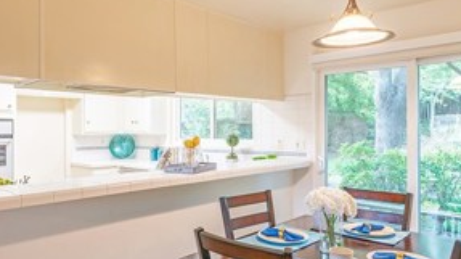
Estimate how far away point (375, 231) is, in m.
2.216
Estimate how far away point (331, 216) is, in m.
1.801
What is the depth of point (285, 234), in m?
2.106
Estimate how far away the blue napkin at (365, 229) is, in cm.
228.1
